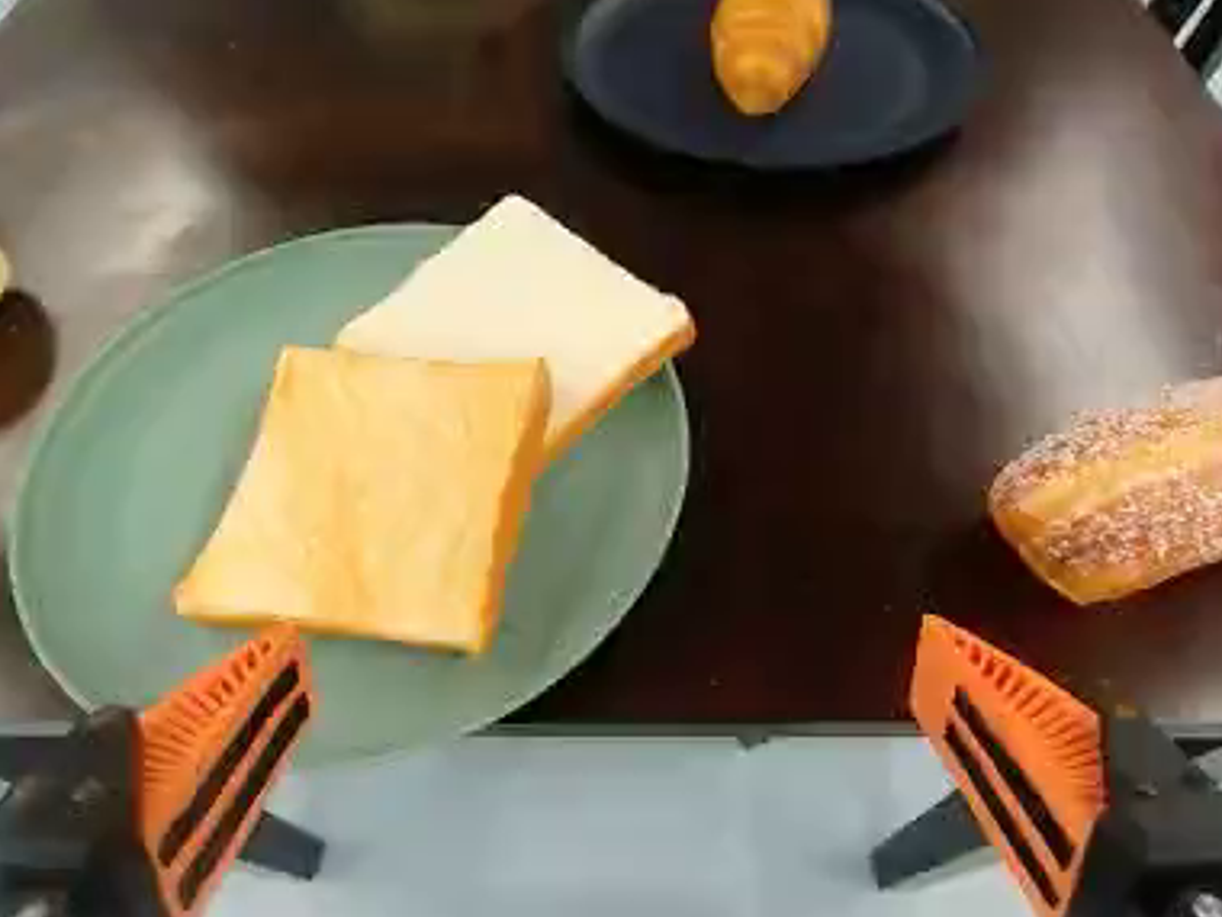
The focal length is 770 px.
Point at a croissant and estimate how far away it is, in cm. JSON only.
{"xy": [770, 33], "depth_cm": 41.8}
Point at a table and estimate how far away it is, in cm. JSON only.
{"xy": [840, 345], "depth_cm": 34.2}
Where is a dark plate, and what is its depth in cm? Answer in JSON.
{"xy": [918, 94], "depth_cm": 44.5}
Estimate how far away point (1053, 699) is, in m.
0.141
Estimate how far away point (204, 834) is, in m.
0.134
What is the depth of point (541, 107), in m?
0.451
